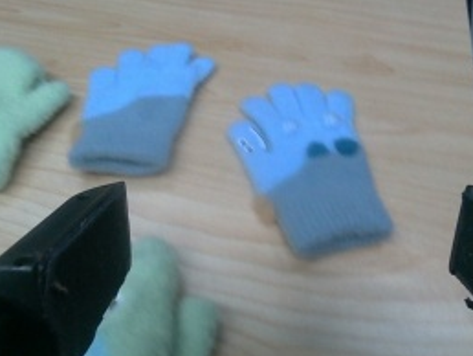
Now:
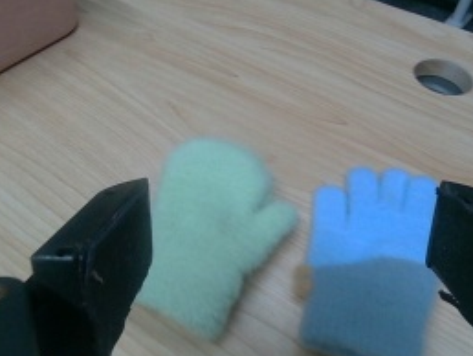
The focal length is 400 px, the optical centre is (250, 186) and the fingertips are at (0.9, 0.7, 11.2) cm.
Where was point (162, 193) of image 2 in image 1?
out of view
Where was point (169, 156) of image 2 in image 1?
out of view
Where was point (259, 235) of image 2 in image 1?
[31, 106]
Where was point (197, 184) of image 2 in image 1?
out of view
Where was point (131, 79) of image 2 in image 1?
out of view
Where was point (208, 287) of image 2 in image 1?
out of view
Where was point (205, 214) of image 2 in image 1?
out of view
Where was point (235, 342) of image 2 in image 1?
[23, 188]
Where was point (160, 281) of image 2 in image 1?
out of view
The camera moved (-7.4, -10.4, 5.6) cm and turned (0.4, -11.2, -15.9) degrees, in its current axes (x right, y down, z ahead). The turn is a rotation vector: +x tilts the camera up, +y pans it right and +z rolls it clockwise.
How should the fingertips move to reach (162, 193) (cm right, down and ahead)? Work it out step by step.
Same point in image 1: out of view, so can't triangulate
Depth ≈ 23.2 cm
Right of the camera = (x - centre x) × depth / focal length = (162 - 250) × 23.2 / 400 = -5.1 cm
Down from the camera = (y - centre y) × depth / focal length = (193 - 186) × 23.2 / 400 = 0.4 cm
From the fingertips = (right, down, depth) - fingertips = (-5.1, 0.4, 23.2) - (0.9, 0.7, 11.2) = (-6.0, -0.3, 12.0) cm
Between the fingers? no
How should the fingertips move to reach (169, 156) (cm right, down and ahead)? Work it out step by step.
Same point in image 1: out of view, so can't triangulate
Depth ≈ 24.7 cm
Right of the camera = (x - centre x) × depth / focal length = (169 - 250) × 24.7 / 400 = -5.0 cm
Down from the camera = (y - centre y) × depth / focal length = (156 - 186) × 24.7 / 400 = -1.9 cm
From the fingertips = (right, down, depth) - fingertips = (-5.0, -1.9, 24.7) - (0.9, 0.7, 11.2) = (-5.9, -2.6, 13.5) cm
Between the fingers? no
